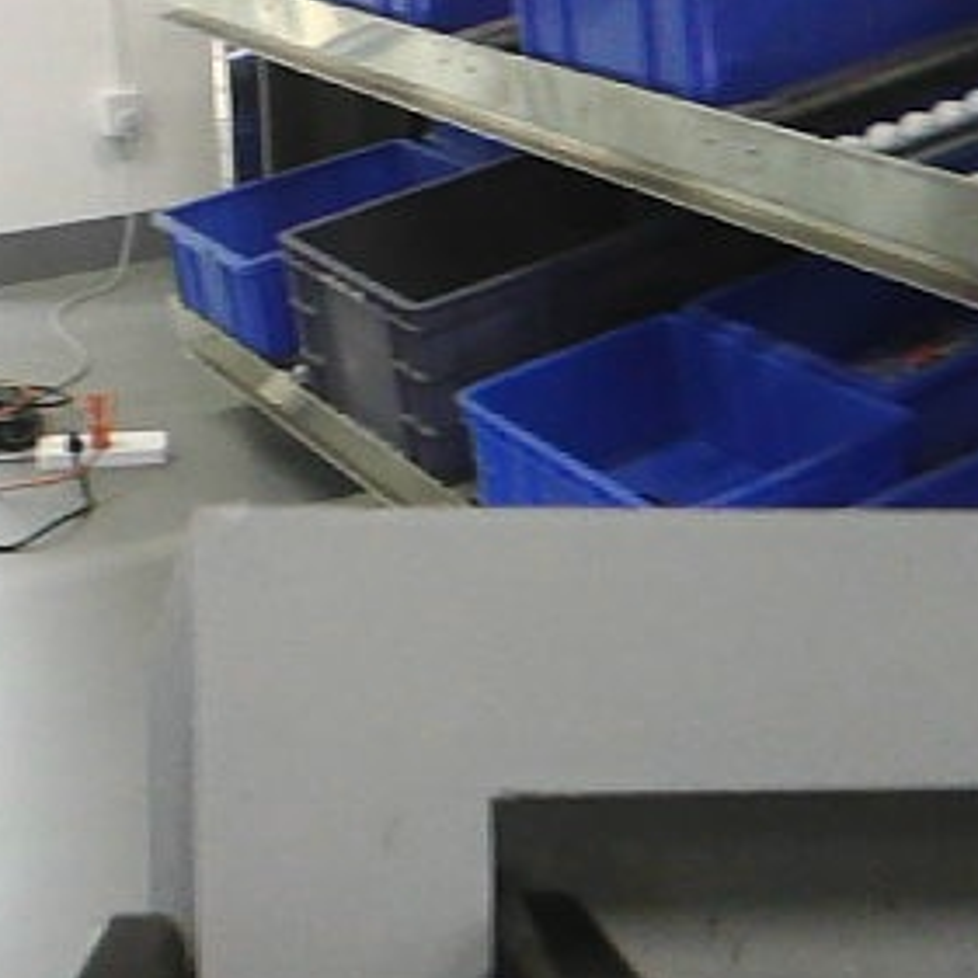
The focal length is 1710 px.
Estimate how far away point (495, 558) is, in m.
0.12
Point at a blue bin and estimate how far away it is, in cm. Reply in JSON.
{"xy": [663, 412], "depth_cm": 213.9}
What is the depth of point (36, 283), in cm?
366.5
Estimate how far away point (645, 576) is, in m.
0.12
